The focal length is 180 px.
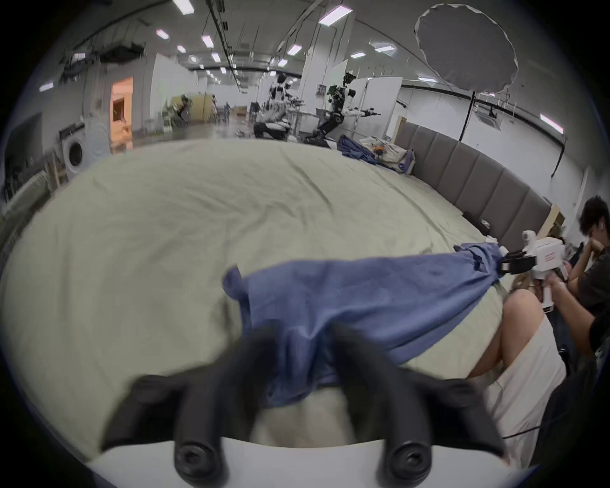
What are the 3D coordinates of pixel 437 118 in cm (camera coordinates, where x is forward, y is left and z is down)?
(509.1, -572.5, -543.1)

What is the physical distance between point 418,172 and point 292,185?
3.198 ft

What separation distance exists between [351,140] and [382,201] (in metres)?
0.738

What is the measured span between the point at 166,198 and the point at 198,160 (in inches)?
10.92

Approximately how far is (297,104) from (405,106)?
6883 mm

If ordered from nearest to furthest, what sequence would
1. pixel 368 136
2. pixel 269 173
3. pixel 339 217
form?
pixel 339 217 < pixel 269 173 < pixel 368 136

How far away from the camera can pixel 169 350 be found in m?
0.112

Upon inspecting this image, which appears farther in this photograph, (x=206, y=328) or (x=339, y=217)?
(x=339, y=217)

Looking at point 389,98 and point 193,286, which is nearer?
point 193,286

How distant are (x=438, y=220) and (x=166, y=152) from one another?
1.068 m

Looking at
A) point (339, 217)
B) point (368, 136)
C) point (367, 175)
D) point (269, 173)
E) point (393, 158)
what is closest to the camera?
point (339, 217)

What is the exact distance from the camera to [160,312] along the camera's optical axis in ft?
0.443

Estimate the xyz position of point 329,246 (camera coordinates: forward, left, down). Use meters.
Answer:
(0.270, -0.037, 0.003)

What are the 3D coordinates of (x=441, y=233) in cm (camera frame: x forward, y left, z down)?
(42.2, -39.0, -3.4)

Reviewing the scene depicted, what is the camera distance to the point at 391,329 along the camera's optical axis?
0.140 meters

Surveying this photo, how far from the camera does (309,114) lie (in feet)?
10.394

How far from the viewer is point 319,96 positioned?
448.7 centimetres

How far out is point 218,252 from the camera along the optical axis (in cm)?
21.4

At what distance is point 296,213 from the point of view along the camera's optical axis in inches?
12.75

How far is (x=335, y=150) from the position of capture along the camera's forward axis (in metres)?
1.014

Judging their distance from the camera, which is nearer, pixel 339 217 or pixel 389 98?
pixel 339 217

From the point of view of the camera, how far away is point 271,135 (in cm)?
349.3

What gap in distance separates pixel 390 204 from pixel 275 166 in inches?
14.38
